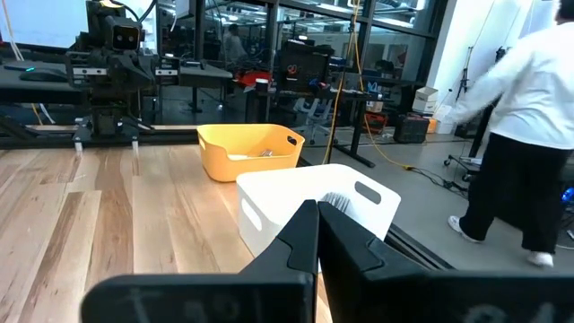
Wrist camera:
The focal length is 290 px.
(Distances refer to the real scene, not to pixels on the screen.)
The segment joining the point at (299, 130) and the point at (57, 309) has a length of 3826 mm.
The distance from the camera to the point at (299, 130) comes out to 4034 mm.
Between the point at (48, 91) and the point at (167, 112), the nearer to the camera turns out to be the point at (48, 91).
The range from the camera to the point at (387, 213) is 387 mm.
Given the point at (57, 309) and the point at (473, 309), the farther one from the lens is the point at (57, 309).
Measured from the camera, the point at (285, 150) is 665 mm away.
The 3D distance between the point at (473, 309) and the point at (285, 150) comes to 631 mm.
